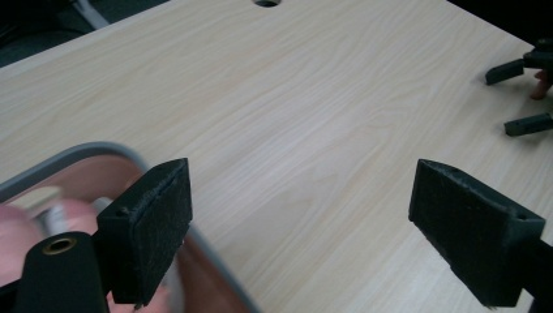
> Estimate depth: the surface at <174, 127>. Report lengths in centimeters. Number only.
31.1
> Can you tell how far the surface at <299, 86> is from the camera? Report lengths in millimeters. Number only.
356
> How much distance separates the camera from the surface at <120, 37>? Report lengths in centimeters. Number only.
37.5
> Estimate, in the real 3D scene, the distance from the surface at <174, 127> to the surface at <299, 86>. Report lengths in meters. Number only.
0.158
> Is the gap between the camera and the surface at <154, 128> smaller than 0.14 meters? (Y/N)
N
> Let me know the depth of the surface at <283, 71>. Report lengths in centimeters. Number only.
36.9
